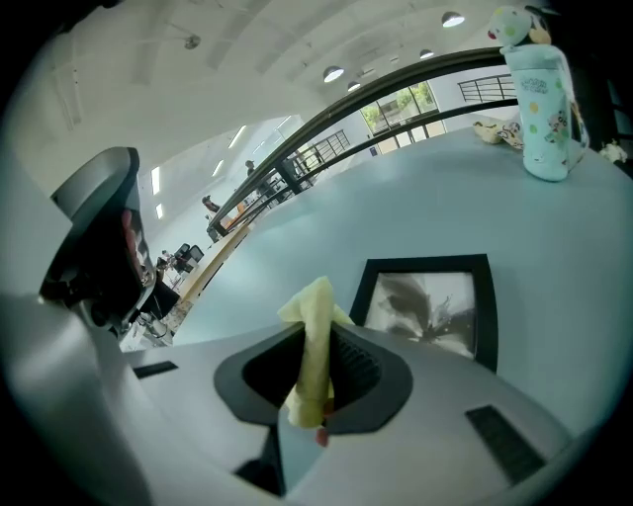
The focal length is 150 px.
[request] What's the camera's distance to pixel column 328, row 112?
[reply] 54.9 centimeters
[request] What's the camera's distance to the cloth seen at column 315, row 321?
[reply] 9.2 centimeters
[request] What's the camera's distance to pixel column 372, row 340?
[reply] 6.7 centimeters
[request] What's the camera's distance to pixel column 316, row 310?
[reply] 9.5 centimeters
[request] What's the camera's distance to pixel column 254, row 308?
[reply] 21.7 centimeters
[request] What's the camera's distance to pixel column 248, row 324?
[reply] 19.5 centimeters
